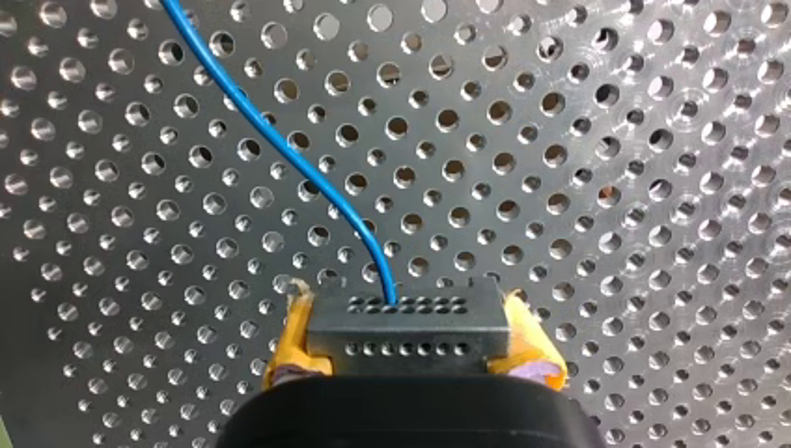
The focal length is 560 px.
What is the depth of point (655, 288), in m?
0.243
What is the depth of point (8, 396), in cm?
27.5
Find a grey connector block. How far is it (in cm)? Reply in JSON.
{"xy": [435, 335], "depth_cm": 12.4}
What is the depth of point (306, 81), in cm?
21.6
